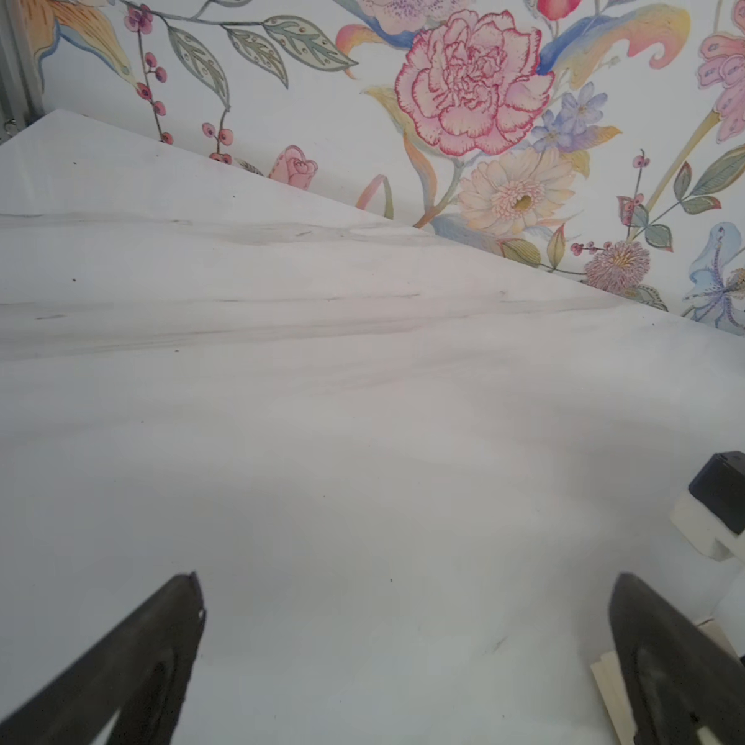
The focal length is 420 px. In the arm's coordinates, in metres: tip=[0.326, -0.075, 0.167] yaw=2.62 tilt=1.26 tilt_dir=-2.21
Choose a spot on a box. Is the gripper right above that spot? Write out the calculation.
Box: at (605, 684)
Spot straight below the gripper: (297, 701)
Offset right in the image: about 0.183 m
Offset up in the image: about 0.014 m
Image right, in the arm's axes = (cos(yaw), sin(yaw)) = (cos(2.62), sin(2.62)) = (-0.867, 0.498)
Image up, in the arm's axes = (-sin(yaw), cos(yaw)) = (-0.498, -0.867)
Move = offset right * image right + offset up * image up = 0.183 * (-0.867, 0.498) + 0.014 * (-0.498, -0.867) = (-0.166, 0.079) m
New position = tip + move = (0.326, -0.075) + (-0.166, 0.079) = (0.160, 0.004) m
Distance to move = sqrt((-0.166)^2 + 0.079^2) = 0.184 m
Lined up (within 0.02 m)? 0.184 >= 0.02, so no
